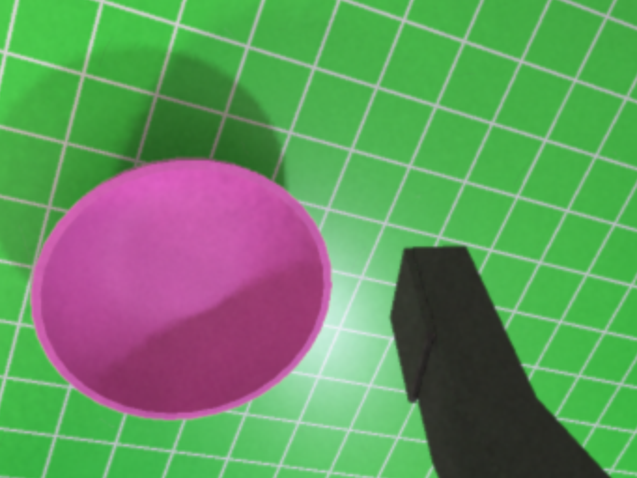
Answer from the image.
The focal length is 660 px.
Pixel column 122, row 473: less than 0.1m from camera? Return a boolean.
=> false
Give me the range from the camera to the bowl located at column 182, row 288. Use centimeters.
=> about 25.3cm
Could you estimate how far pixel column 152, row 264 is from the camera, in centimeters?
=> about 24.4cm
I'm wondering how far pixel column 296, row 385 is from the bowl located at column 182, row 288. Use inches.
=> about 2.9in
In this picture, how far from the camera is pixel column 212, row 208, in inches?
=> about 9.5in
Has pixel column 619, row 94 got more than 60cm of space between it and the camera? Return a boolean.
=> false
